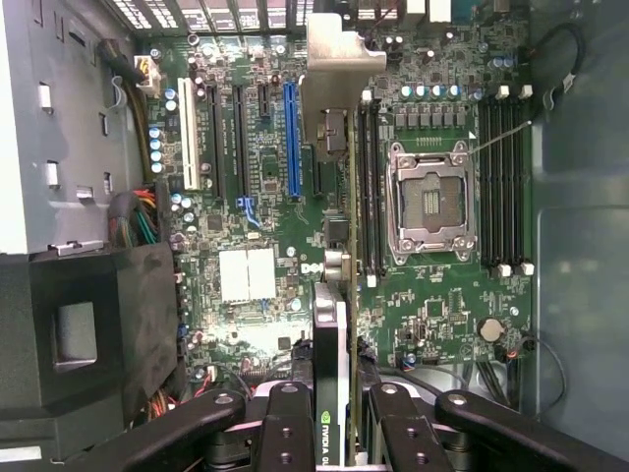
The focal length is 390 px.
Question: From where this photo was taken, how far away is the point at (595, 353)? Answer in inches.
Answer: It's roughly 10.8 in from the lens.

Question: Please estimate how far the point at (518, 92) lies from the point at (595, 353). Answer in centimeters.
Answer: Roughly 20.9 cm.

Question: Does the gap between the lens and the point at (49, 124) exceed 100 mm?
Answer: Yes.

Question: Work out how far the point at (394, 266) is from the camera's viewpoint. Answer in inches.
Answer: Somewhere near 13.1 in.

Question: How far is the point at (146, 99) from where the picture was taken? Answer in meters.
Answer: Somewhere near 0.309 m.

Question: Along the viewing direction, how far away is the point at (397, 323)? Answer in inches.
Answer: Maybe 13.2 in.

